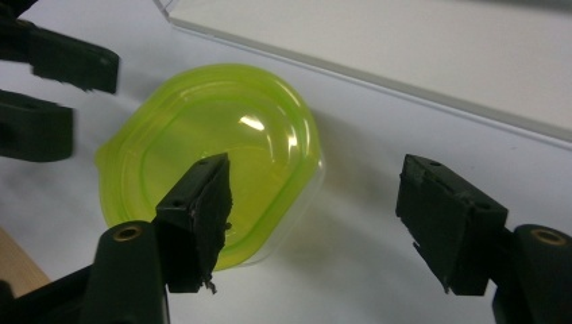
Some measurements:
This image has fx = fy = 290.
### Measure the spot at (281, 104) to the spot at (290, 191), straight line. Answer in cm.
approximately 4.2 centimeters

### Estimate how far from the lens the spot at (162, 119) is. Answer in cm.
approximately 15.3 centimeters

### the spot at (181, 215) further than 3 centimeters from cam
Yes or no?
yes

